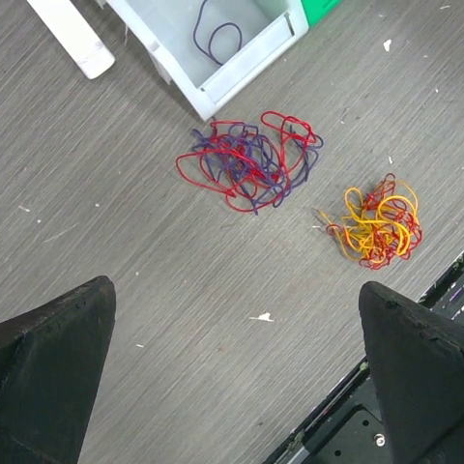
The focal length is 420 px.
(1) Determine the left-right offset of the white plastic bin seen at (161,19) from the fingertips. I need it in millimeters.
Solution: left by 70 mm
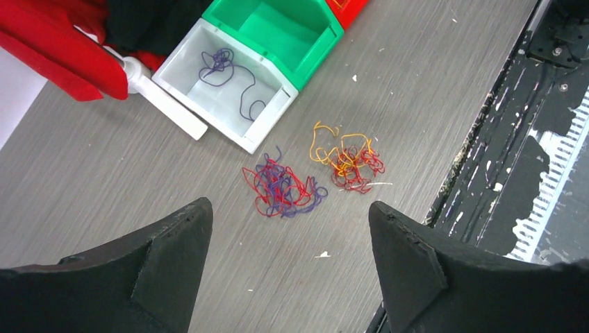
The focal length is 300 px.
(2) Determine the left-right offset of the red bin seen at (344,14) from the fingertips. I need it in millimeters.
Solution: right by 80 mm
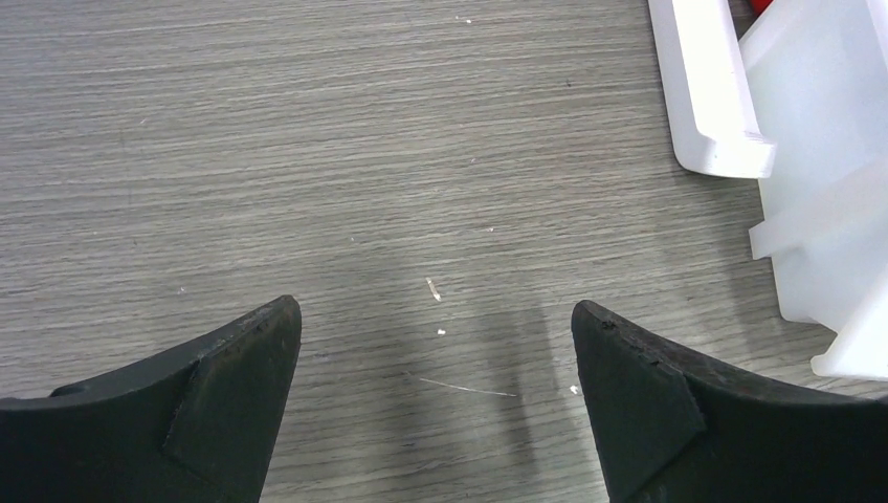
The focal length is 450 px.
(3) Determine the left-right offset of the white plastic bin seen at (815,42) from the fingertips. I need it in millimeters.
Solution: right by 143 mm
